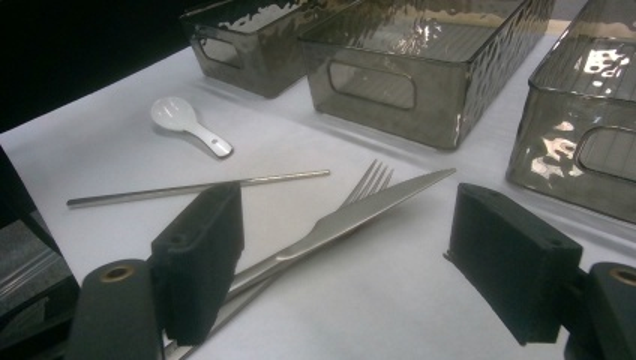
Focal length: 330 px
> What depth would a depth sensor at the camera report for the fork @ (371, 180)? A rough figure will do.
25 centimeters.
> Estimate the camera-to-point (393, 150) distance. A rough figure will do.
28 centimeters.
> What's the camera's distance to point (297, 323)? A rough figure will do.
19 centimeters.
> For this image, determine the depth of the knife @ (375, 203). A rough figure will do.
21 centimeters.
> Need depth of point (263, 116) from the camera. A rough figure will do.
35 centimeters.
